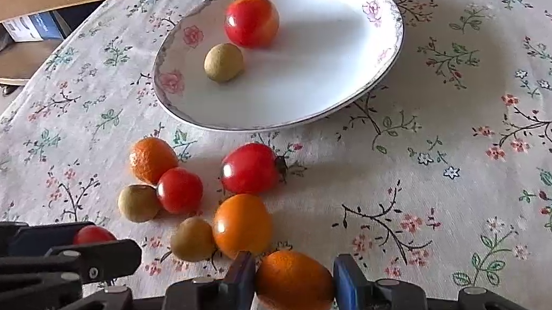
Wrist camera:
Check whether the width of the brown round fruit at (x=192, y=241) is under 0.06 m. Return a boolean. true
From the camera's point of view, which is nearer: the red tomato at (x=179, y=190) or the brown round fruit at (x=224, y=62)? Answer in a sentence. For the red tomato at (x=179, y=190) versus the brown round fruit at (x=224, y=62), closer to the camera is the red tomato.
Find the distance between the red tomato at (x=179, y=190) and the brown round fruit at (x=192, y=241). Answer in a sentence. A string stretched from the red tomato at (x=179, y=190) to the brown round fruit at (x=192, y=241) would measure 0.034 m.
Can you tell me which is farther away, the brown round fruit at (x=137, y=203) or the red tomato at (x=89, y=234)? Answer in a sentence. Checking the brown round fruit at (x=137, y=203) against the red tomato at (x=89, y=234), the farther from the camera turns out to be the brown round fruit.
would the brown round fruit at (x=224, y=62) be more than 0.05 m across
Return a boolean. false
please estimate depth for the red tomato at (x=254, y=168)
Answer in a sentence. From where the picture was taken, the red tomato at (x=254, y=168) is about 0.227 m away.
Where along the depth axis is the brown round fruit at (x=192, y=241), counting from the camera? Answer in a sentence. The distance between the lens and the brown round fruit at (x=192, y=241) is 0.214 m.
